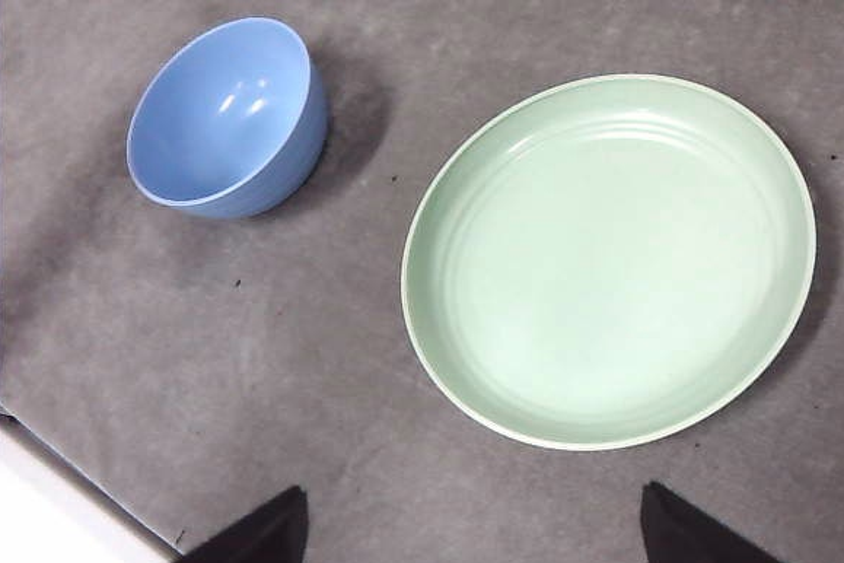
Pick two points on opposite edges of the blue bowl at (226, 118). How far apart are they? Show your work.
Actual size ≈ 13.1 cm
Opposite edges: (131, 118), (327, 118)
Size in the image = 327 - 131 = 196 px
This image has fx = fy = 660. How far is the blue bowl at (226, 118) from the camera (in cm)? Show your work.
Depth = focal length * actual size / size in the image = 660 * 13.1 / 196 = 44.1 cm
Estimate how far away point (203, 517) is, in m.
0.381
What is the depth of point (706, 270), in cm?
32.4
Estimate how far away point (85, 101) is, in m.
0.552
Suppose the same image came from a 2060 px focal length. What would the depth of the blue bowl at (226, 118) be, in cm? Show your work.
Depth = focal length * actual size / size in the image = 2060 * 13.1 / 196 = 137.7 cm
